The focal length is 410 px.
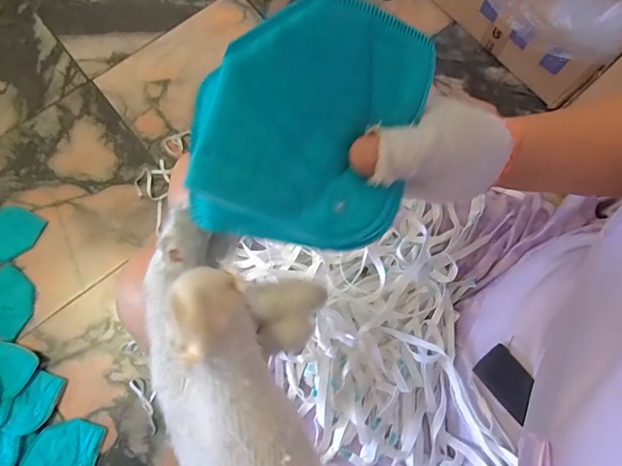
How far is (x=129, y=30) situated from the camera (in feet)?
3.184

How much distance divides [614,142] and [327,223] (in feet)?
0.786

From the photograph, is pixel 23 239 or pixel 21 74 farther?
pixel 21 74

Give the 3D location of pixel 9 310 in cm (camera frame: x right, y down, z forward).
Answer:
(-56.6, 14.6, 81.3)

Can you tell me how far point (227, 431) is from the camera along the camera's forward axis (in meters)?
0.149

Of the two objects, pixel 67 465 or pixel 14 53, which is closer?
pixel 67 465

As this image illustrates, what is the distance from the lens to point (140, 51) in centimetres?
93.9

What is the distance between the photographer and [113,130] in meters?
0.907

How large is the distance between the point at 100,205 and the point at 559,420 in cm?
87.6

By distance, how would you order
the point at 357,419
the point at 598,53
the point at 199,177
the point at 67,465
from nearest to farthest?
the point at 199,177, the point at 357,419, the point at 598,53, the point at 67,465

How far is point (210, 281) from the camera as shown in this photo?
0.134 meters

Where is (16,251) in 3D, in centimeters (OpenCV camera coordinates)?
(-57.3, 3.6, 84.0)

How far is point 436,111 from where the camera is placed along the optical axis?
0.232 metres

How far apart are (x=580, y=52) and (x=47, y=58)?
3.579 ft

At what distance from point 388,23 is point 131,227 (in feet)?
2.542

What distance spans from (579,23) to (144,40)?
34.62 inches

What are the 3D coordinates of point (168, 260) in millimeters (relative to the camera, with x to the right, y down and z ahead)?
(-69, 13, 205)

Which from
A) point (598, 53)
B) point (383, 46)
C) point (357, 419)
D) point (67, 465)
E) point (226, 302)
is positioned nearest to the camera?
point (226, 302)

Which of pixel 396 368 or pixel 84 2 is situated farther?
pixel 84 2

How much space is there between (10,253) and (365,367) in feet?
2.636

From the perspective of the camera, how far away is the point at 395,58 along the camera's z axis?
206 millimetres

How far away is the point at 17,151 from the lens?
35.34 inches

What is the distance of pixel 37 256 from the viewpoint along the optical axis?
0.844 m
